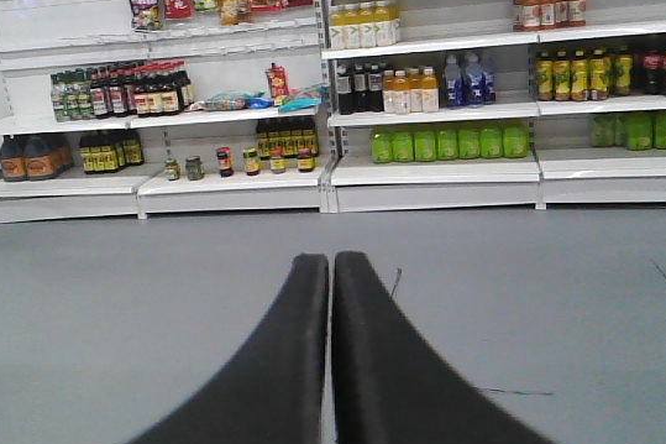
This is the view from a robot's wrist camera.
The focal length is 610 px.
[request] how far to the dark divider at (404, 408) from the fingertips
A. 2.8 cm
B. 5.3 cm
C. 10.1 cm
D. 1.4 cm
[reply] B. 5.3 cm
